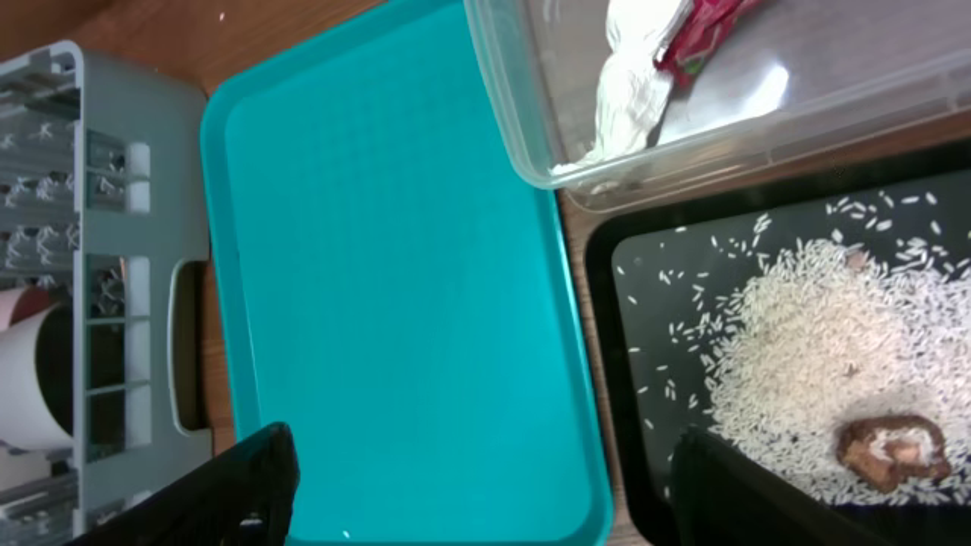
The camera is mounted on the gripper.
Q1. how far left-right is the red shiny snack wrapper near 706,37 relative to the hand
A1. 0.123 m right.

Q2. If I want the fingers aimed exactly at the black tray near 932,169, how do I shift them without going forward?
A2. 0.230 m right; 0.015 m up.

Q3. Along the gripper's forward direction, how far do the fingertips have left to the black tray near 932,169?
A3. 0.179 m.

Q4. From the gripper's perspective, how far above or below its aim is the red shiny snack wrapper near 706,37?
A4. 0.077 m up.

